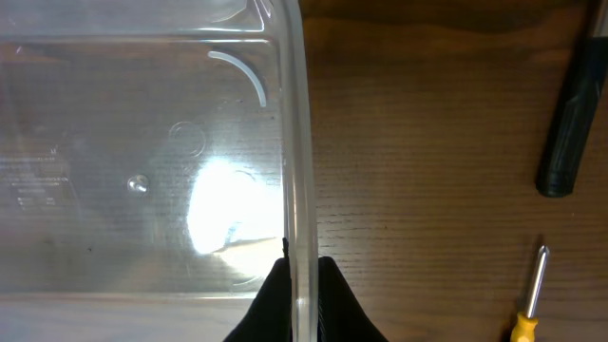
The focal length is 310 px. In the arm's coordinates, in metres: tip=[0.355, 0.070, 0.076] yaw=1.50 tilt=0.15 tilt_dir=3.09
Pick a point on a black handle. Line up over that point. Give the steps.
Black handle: at (577, 104)
Going straight down, the gripper lands at: (302, 188)
Offset right in the picture: about 0.139 m
Offset up in the picture: about 0.050 m
Picture right, in the arm's axes = (cos(yaw), sin(yaw)) = (cos(1.50), sin(1.50)) = (0.071, 0.997)
Picture up, in the arm's axes = (-sin(yaw), cos(yaw)) = (-0.997, 0.071)
Move = offset right * picture right + offset up * picture up = 0.139 * (0.071, 0.997) + 0.050 * (-0.997, 0.071) = (-0.040, 0.142) m
New position = tip + move = (0.355, 0.070) + (-0.040, 0.142) = (0.315, 0.212) m
Distance to move = sqrt((-0.040)^2 + 0.142^2) = 0.148 m
Lined up before moving (within 0.02 m)? 0.148 >= 0.02, so no
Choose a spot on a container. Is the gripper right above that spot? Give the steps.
Container: at (157, 194)
Going straight down, the gripper lands at: (302, 188)
Offset right in the picture: about -0.087 m
Offset up in the picture: about -0.006 m
Picture right, in the arm's axes = (cos(yaw), sin(yaw)) = (cos(1.50), sin(1.50)) = (0.071, 0.997)
Picture up, in the arm's axes = (-sin(yaw), cos(yaw)) = (-0.997, 0.071)
Move = offset right * picture right + offset up * picture up = -0.087 * (0.071, 0.997) + (-0.006) * (-0.997, 0.071) = (0.000, -0.087) m
New position = tip + move = (0.355, 0.070) + (0.000, -0.087) = (0.355, -0.017) m
Distance to move = sqrt(0.000^2 + (-0.087)^2) = 0.087 m
Lined up (within 0.02 m)? 0.087 >= 0.02, so no
